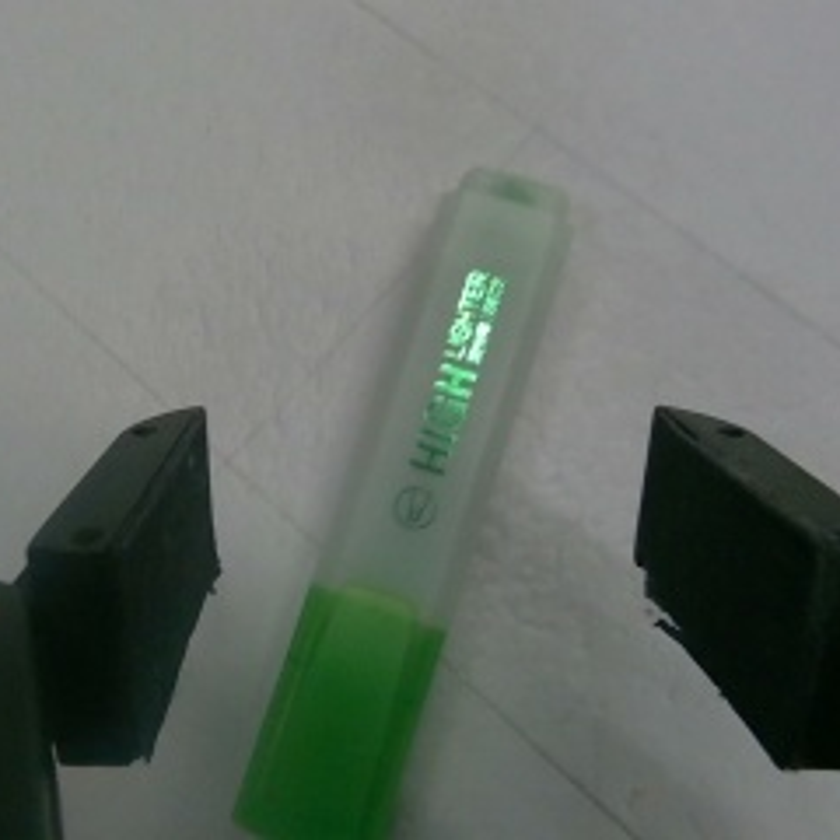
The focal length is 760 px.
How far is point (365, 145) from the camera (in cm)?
15.5
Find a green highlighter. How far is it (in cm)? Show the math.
Pixel: (414, 561)
Opposite edges: (348, 494), (468, 531)
Span in pixels = sqrt((468 - 348)^2 + (531 - 494)^2) = 126 px
True span: about 2.1 cm
Distance from the camera = focal length * true span / span in pixels = 760 * 2.1 / 126 = 12.7 cm
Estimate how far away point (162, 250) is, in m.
0.152
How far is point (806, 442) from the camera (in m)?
0.139
